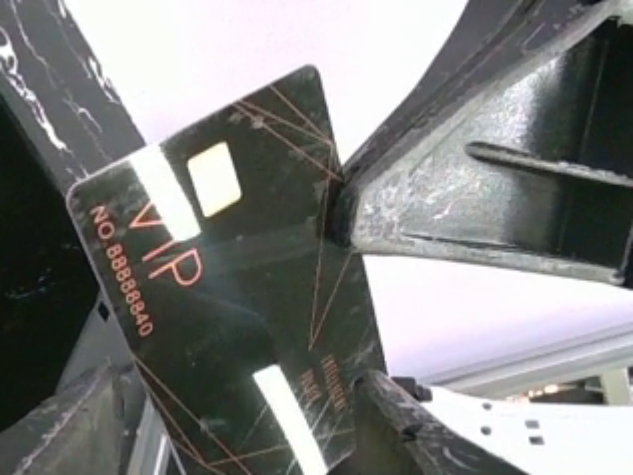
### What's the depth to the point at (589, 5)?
17.4 centimeters

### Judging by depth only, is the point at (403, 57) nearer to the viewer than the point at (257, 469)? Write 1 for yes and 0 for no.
0

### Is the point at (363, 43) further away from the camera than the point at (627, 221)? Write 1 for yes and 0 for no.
1

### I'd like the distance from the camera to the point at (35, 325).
30.0 centimeters

